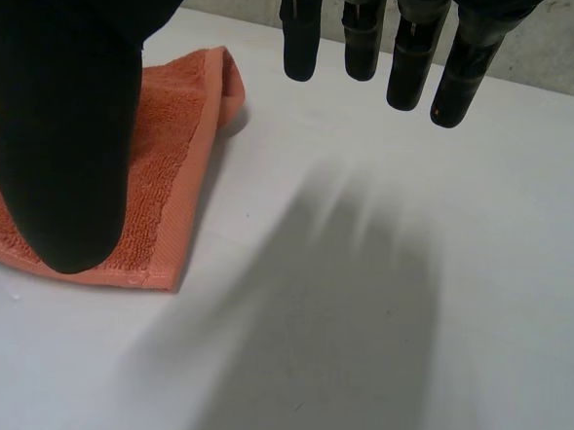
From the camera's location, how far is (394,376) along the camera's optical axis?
0.156 meters

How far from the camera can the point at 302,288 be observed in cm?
18.8

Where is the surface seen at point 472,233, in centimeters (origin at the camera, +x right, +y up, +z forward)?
(11.4, -1.2, 23.6)

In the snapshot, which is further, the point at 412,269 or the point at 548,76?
the point at 548,76

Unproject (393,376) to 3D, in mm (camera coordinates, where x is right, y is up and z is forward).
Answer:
(43, -66, 155)

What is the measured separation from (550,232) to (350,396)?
0.611ft

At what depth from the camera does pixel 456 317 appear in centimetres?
18.3

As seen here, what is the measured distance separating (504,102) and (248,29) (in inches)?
15.99

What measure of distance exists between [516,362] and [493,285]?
4.6 cm

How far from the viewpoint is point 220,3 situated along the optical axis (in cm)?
68.2

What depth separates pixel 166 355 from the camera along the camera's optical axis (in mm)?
154

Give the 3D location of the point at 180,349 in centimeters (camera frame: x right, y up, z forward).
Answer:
(-4.3, -5.5, 15.7)

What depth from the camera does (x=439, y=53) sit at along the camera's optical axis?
1.964ft

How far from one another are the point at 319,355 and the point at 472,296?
3.54 inches

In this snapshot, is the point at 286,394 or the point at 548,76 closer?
the point at 286,394

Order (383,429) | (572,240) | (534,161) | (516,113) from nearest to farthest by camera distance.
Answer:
(383,429) < (572,240) < (534,161) < (516,113)

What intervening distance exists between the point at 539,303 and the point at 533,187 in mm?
132

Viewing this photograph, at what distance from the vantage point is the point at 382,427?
0.455 feet

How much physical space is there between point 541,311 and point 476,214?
0.080 metres

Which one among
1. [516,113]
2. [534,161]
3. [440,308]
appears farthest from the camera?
[516,113]

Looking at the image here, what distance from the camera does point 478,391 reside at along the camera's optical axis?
153 mm

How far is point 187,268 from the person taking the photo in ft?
0.634
